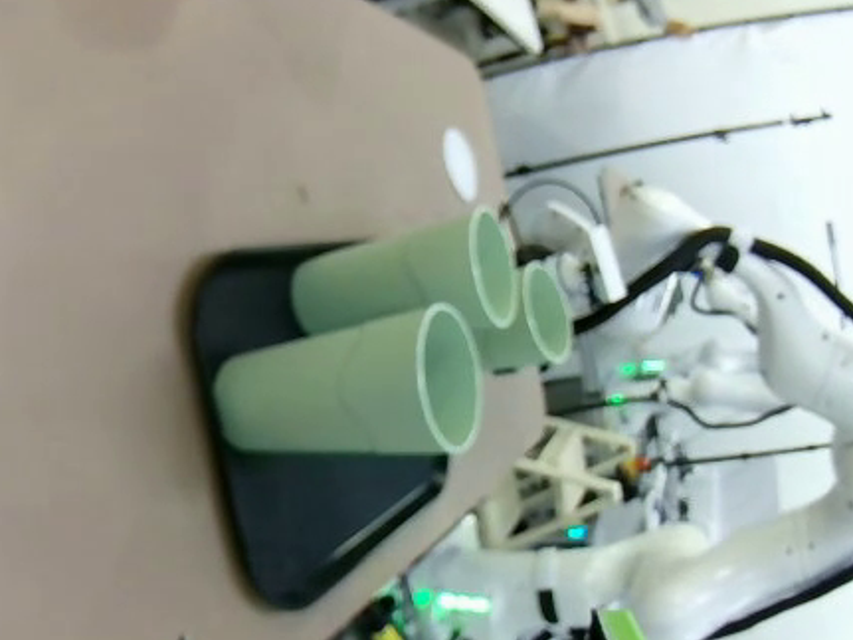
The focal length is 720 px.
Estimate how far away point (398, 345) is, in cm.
39.3
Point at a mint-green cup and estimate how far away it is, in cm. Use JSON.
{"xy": [388, 385], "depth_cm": 39.0}
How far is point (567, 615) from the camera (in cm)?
93.4
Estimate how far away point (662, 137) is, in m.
2.60
